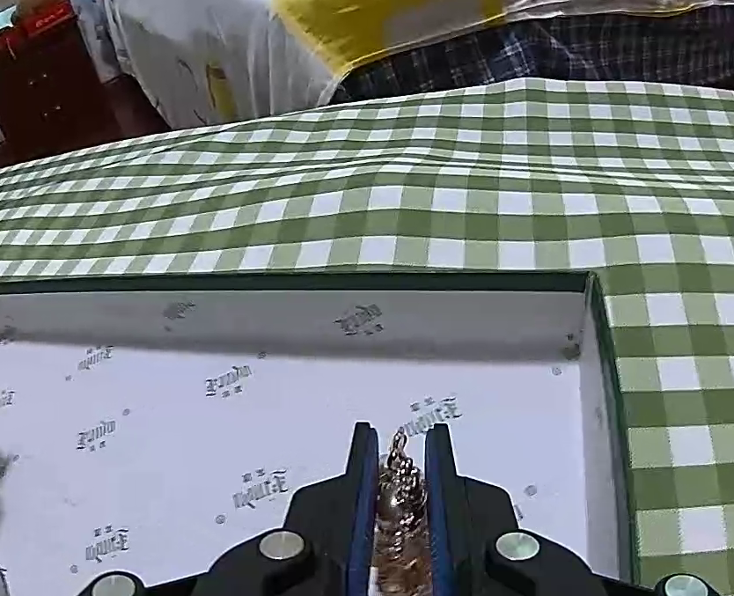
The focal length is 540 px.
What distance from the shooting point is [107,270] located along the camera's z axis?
269 mm

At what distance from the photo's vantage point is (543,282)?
0.160m

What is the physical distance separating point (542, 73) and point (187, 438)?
1.629 ft

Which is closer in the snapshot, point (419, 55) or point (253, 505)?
point (253, 505)

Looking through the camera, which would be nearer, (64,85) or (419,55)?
(419,55)

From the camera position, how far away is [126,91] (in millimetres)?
2005

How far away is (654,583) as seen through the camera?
0.117 m

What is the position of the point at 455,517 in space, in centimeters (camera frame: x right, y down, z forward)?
(1.5, 3.7, 8.7)

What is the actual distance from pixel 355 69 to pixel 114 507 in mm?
378

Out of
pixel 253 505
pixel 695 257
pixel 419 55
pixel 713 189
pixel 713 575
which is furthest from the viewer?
pixel 419 55

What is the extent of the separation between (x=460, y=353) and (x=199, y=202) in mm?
183

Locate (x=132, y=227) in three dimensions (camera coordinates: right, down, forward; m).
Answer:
(-0.138, -0.041, 0.297)

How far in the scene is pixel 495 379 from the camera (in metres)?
0.174

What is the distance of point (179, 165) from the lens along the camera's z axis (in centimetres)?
34.9

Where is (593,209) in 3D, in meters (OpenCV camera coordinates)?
(0.097, -0.038, 0.217)

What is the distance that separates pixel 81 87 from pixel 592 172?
2.073 metres

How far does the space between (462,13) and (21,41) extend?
1887 mm

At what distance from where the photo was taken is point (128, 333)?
0.709ft

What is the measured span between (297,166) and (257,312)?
0.491 ft

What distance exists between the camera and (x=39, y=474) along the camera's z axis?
0.588 feet

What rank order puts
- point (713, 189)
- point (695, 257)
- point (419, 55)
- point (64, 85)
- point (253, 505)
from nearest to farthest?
point (253, 505), point (695, 257), point (713, 189), point (419, 55), point (64, 85)

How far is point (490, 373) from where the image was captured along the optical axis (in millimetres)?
176

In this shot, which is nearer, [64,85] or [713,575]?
[713,575]
